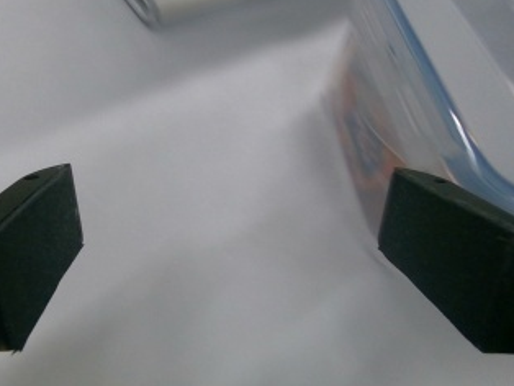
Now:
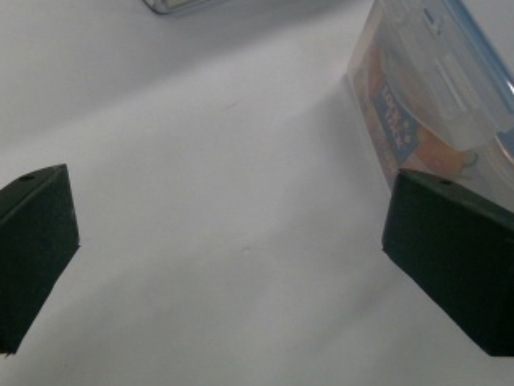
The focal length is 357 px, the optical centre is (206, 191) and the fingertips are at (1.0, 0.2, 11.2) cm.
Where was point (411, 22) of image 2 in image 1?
[378, 53]
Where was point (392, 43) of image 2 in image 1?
[361, 69]
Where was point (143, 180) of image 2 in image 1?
[136, 184]
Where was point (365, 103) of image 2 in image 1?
[339, 121]
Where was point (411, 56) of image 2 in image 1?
[376, 85]
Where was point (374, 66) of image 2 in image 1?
[347, 88]
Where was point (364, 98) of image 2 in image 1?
[338, 117]
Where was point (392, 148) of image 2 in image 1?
[360, 162]
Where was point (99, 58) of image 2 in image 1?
[93, 66]
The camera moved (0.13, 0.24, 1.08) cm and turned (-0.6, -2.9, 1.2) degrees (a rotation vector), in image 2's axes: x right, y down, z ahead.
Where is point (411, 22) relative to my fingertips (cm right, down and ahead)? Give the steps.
In image 1: (378, 53)
Lens distortion: small, but the point shifts too little to triangulate reliably
Depth ≈ 12.0 cm
Right of the camera ≈ 7.0 cm
Down from the camera ≈ -5.8 cm
From the fingertips = (right, down, depth) − fingertips = (7.0, -5.8, 12.0) − (1.0, 0.2, 11.2) = (6.0, -6.0, 0.8) cm
Would the fingertips close on that exact spot? no
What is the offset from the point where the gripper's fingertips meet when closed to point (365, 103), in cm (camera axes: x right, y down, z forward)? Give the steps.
In image 1: (339, 121)
Lens distortion: small
With the camera's turn undone = (339, 121) rotated by (0.6, 2.9, -1.2) degrees = (359, 113)
Parallax in y = 113 − 103 = 10 px
Pixels from centre = 113 − 191 = -78 px
Depth = (focal length × move down − pixels from centre × move ahead) ÷ parallax = (357 × 0.24 − (-78) × 1.08) ÷ 10 = (85.68 − (-84.24)) ÷ 10 = 169.92 ÷ 10 = 17.0 cm
Right of the camera = (x − centre x) × depth ÷ focal length = (365 − 206) × 17.0 ÷ 357 = 7.6 cm
Down from the camera = (y − centre y) × depth ÷ focal length = (103 − 191) × 17.0 ÷ 357 = -4.2 cm
From the fingertips = (right, down, depth) − fingertips = (7.6, -4.2, 17.0) − (1.0, 0.2, 11.2) = (6.6, -4.4, 5.8) cm
Would the fingertips close on that exact spot? no
